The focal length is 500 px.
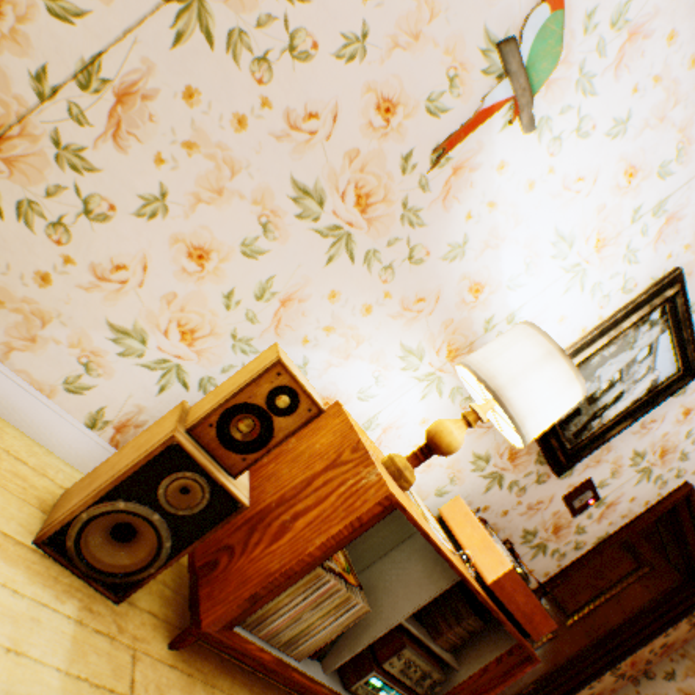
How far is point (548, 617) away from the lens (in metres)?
2.34

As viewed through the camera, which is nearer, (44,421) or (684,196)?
(44,421)

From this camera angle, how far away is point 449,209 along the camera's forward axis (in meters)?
2.03

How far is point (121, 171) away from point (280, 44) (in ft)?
2.06

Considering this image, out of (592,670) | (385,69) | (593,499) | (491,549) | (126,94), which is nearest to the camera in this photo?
(126,94)

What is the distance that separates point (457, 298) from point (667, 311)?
47.0 inches

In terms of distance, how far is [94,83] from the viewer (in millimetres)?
1556

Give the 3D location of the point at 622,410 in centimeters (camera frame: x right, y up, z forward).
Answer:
(154, -36, 277)

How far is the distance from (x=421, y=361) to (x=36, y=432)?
1566 mm

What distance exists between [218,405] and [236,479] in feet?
0.91

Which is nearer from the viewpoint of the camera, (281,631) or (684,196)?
(281,631)

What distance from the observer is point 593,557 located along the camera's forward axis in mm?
3229

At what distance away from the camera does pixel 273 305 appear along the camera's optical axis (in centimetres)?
196

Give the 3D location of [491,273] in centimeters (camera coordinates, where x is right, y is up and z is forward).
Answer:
(62, 30, 220)

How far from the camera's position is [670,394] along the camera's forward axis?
9.22 ft

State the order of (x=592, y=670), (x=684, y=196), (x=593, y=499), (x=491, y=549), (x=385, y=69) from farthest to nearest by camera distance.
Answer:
(x=592, y=670) > (x=593, y=499) > (x=684, y=196) > (x=491, y=549) > (x=385, y=69)

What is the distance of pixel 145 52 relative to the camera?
1.56 m

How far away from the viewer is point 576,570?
10.6 feet

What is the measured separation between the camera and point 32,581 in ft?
4.66

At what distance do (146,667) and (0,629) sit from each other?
0.50 metres

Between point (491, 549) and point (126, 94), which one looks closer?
point (126, 94)

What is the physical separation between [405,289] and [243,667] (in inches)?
67.5

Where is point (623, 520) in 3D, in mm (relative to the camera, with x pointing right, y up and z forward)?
(1866, -1174, 3252)
